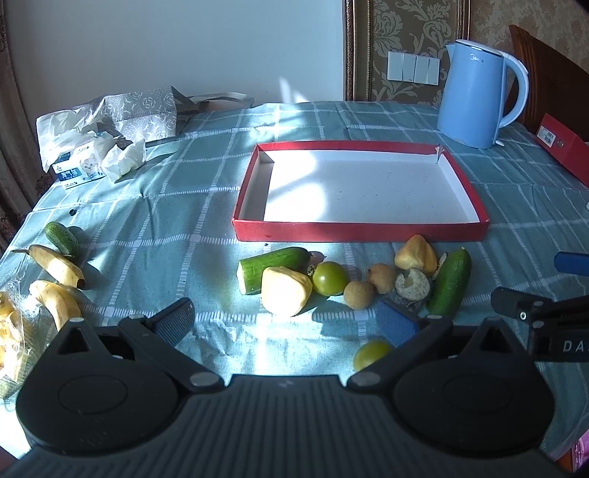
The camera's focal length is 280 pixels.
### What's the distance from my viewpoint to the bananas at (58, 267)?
roughly 10.1 in

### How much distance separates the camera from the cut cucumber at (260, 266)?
roughly 10.1 in

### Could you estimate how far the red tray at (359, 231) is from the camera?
roughly 11.7 in

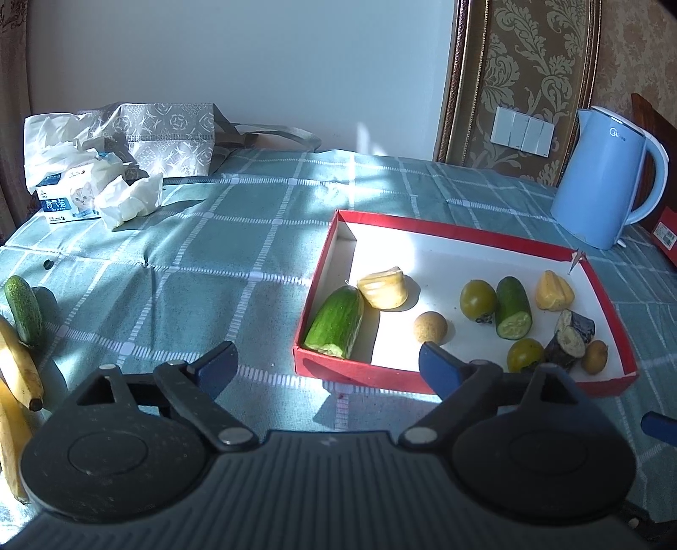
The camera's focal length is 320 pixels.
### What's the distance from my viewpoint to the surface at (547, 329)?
roughly 10.0 in

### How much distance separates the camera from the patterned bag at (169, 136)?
roughly 16.9 in

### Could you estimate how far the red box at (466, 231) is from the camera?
roughly 12.7 in

